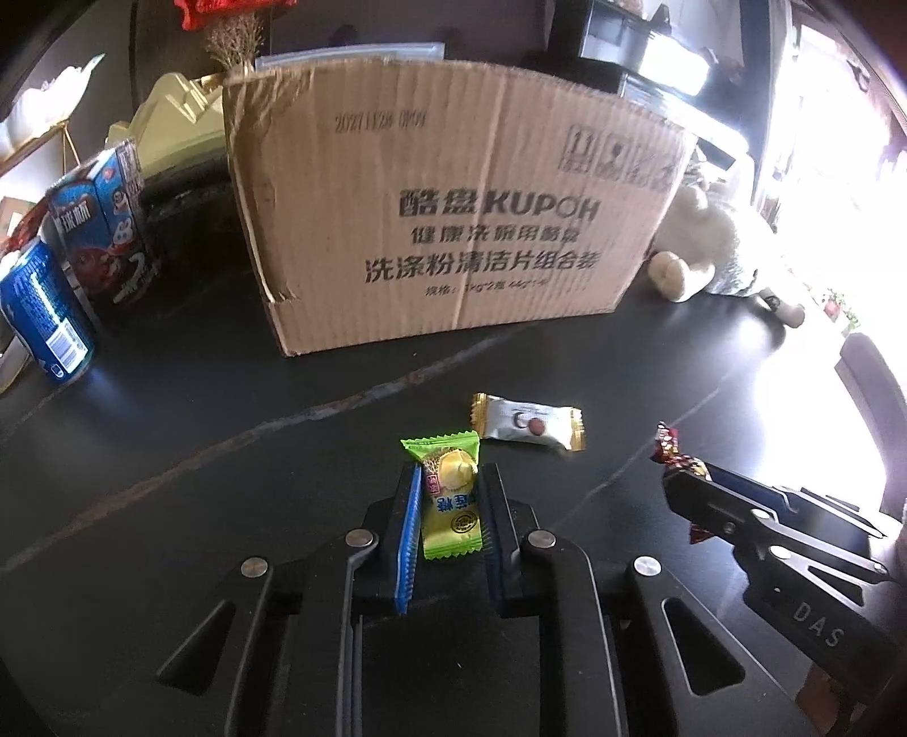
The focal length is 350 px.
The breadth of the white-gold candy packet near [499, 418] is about 20 mm.
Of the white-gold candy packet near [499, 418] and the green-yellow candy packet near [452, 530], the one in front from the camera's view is the green-yellow candy packet.
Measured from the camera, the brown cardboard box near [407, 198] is 127 mm away.
